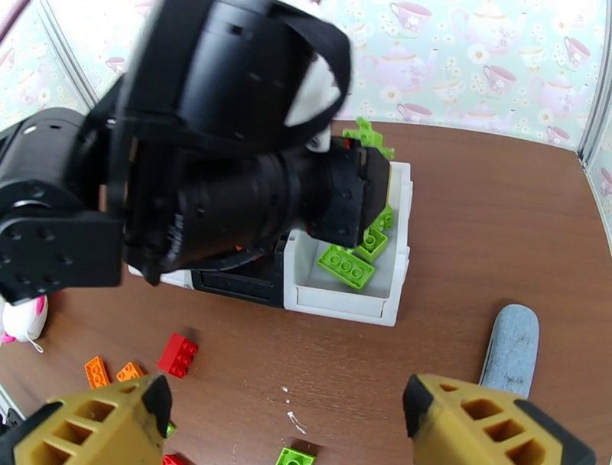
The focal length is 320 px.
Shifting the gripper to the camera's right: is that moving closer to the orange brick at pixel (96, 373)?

no

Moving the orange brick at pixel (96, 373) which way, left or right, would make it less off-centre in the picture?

right

